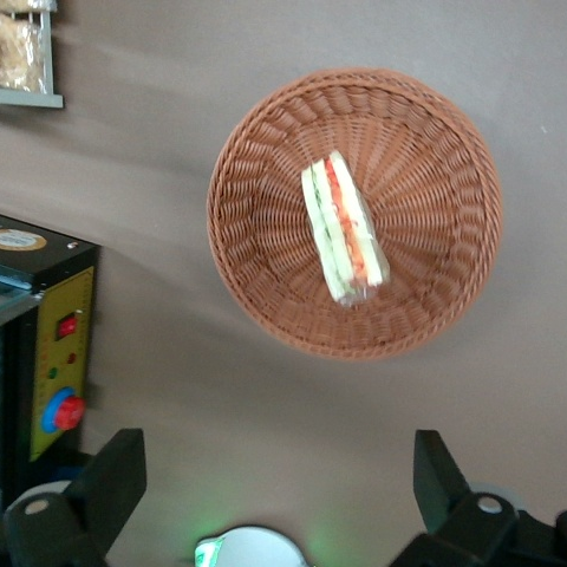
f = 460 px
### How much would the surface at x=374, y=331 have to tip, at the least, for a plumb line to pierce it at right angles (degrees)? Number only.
49

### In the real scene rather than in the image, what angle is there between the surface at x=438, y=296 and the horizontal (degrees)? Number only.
59

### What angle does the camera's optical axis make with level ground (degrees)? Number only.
68

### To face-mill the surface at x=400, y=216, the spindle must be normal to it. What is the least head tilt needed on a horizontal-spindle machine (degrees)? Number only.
81

